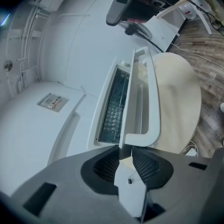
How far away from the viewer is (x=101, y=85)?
166.5 cm

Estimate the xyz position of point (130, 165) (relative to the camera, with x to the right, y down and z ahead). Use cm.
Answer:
(11.4, 37.9, 38.2)

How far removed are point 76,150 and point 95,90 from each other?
1.434m

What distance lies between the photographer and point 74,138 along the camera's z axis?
98.5 cm

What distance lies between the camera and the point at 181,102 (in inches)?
6.70

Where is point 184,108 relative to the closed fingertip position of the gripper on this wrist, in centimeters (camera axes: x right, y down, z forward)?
(23.4, -6.6, 4.9)

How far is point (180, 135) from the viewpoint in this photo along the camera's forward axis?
0.148 meters

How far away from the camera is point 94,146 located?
0.164m

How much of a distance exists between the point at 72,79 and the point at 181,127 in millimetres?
2106

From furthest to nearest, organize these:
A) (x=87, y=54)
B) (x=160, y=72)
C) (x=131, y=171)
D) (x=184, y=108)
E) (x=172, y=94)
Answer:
(x=87, y=54), (x=131, y=171), (x=160, y=72), (x=172, y=94), (x=184, y=108)

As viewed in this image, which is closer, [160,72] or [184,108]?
[184,108]

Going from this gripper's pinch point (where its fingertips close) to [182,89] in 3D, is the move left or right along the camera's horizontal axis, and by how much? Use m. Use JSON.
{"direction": "right", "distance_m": 0.256}

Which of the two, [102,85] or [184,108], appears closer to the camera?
[184,108]

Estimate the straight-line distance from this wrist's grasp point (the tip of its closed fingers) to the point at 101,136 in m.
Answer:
0.111

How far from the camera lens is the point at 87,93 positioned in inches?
70.98

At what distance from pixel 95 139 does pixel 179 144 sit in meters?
0.276

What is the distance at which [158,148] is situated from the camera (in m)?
0.215

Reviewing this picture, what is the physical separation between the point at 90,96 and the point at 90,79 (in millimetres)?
451

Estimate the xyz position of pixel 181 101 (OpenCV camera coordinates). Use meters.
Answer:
(0.268, -0.043, 0.171)

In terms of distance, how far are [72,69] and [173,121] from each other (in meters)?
2.041

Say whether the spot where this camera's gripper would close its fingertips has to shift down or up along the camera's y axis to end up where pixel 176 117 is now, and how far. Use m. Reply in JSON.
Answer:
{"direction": "up", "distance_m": 0.032}

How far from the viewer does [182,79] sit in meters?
0.173

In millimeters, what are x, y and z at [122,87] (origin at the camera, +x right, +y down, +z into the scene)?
(46, -117, 299)

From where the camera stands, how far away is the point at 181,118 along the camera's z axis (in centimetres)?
16.1

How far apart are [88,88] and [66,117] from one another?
0.975m

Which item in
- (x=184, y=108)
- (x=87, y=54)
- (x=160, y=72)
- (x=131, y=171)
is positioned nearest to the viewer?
(x=184, y=108)

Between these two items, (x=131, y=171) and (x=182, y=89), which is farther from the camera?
(x=131, y=171)
